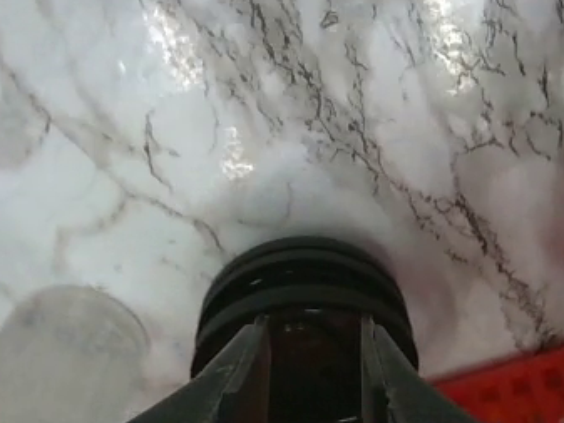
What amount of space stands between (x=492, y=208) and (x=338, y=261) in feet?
0.233

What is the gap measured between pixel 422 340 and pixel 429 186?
3.29 inches

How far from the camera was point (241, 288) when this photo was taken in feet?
0.823

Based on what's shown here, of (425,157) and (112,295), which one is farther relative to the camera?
(112,295)

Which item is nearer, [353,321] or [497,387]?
[353,321]

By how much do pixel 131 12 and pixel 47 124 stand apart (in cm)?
5.8

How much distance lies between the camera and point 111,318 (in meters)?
0.303

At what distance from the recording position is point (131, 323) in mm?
310

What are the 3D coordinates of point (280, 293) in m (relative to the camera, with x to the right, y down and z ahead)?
(0.000, 0.030, 0.236)

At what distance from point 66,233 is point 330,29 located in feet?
0.468

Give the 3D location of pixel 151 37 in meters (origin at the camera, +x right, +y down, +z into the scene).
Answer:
(-0.046, -0.062, 0.243)

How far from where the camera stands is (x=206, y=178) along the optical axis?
0.271m

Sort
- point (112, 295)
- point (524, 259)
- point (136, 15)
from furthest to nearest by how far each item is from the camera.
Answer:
point (112, 295) > point (524, 259) > point (136, 15)

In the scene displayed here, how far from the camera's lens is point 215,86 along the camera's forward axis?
25.1 centimetres

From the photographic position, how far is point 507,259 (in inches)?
11.05

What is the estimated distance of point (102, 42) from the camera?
0.806 feet

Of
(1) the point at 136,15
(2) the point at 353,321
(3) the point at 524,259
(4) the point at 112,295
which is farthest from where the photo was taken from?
(4) the point at 112,295

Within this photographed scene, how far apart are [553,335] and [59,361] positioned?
0.221 metres

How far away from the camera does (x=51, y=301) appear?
0.303 metres

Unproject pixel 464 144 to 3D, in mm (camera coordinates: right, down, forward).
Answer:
(72, -26, 255)

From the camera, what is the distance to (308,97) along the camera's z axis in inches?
9.85

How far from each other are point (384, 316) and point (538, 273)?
8.6cm

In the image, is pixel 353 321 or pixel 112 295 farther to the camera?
pixel 112 295
